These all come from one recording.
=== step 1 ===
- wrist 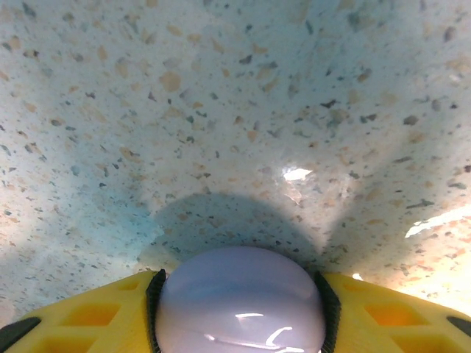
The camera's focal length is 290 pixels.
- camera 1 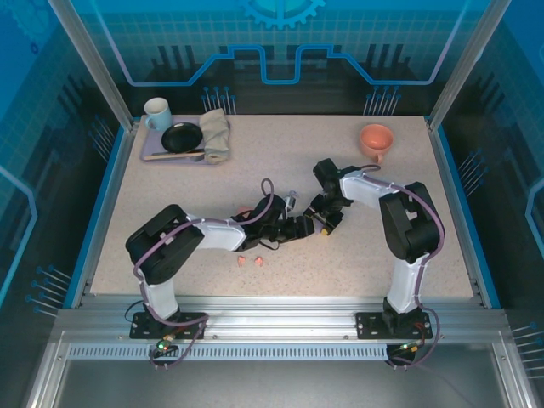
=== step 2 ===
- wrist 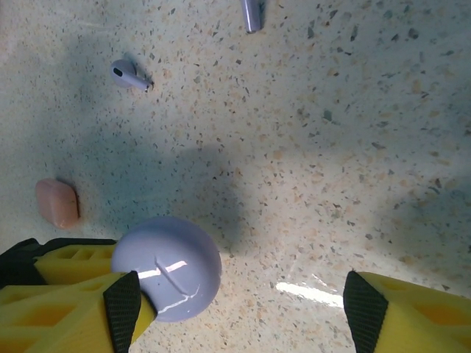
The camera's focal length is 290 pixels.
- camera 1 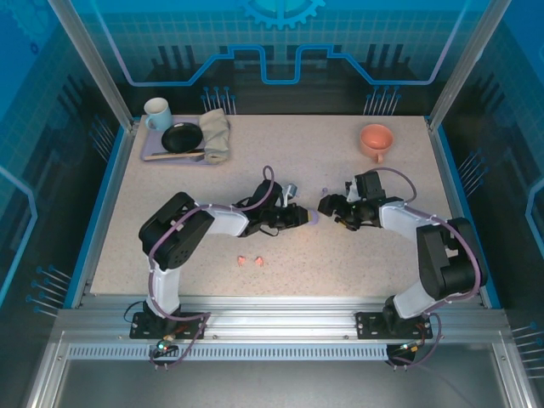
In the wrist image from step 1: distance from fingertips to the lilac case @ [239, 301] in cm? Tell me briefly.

roughly 2.1 centimetres

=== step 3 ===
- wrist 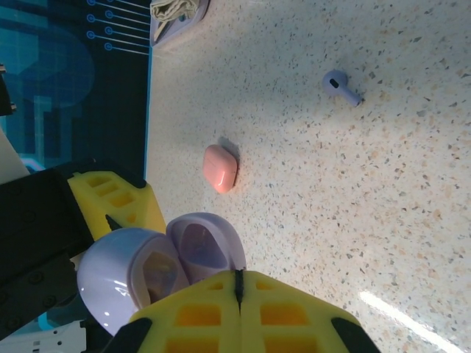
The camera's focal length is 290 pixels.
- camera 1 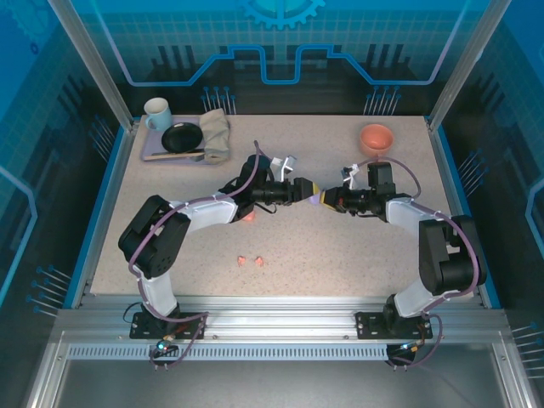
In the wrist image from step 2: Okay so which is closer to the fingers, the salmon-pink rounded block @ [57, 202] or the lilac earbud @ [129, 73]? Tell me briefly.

My pick is the lilac earbud.

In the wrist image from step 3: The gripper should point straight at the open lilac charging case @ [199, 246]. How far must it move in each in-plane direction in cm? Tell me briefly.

1.4 centimetres left and 0.7 centimetres up should do it.

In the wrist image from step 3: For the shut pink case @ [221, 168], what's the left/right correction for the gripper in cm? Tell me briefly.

Something like 1.8 centimetres left.

